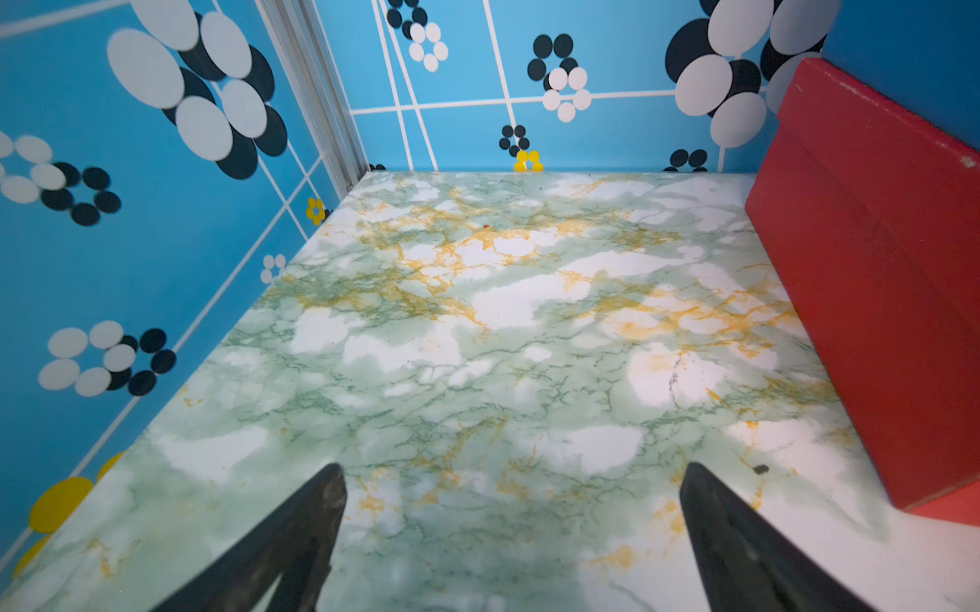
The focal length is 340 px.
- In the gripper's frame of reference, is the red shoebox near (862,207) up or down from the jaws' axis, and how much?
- 4.0 cm up
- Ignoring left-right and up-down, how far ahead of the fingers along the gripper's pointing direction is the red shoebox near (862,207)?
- 12.3 cm
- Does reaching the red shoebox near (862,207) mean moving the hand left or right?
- right
